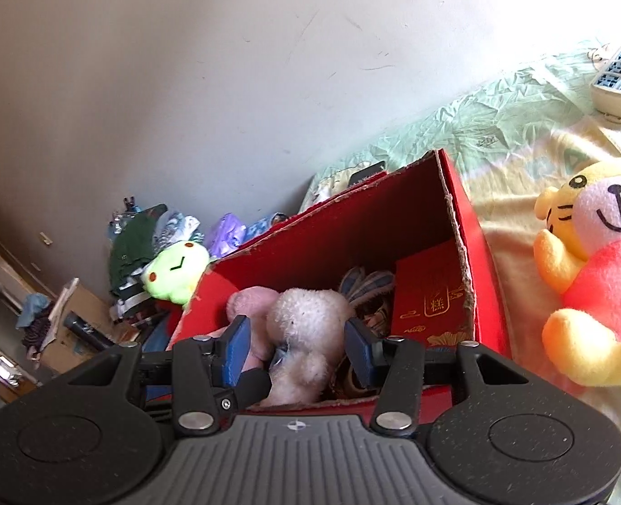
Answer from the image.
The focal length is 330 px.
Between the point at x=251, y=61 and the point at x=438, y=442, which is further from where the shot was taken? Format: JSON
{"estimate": "point at x=251, y=61"}
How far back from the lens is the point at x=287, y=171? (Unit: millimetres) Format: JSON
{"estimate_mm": 772}
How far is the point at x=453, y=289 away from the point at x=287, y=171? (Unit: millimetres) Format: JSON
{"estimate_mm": 591}
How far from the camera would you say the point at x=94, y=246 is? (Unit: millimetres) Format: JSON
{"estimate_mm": 1253}
